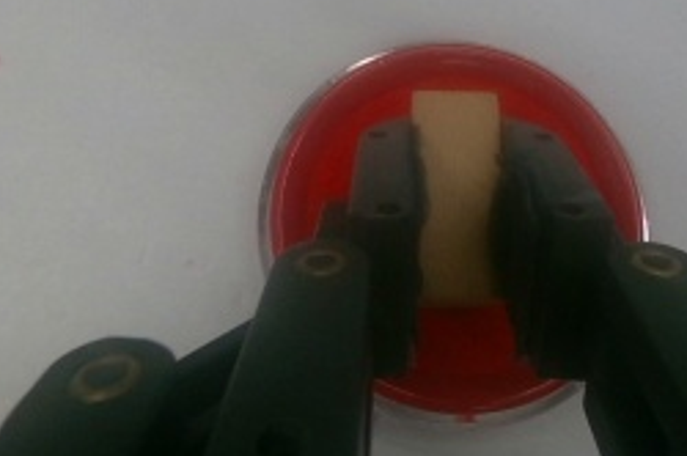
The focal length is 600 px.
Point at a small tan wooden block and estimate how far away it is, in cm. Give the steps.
Location: (457, 116)
Opposite edges: (456, 92), (456, 303)
Apparent span = 303 - 92 = 211 px
Physical span: about 3.5 cm
Distance = focal length * physical span / apparent span = 600 * 3.5 / 211 = 10.0 cm
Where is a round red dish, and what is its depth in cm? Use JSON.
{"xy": [468, 380], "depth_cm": 11.0}
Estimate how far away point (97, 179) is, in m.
0.133
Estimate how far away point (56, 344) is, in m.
0.122
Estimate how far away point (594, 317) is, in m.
0.075
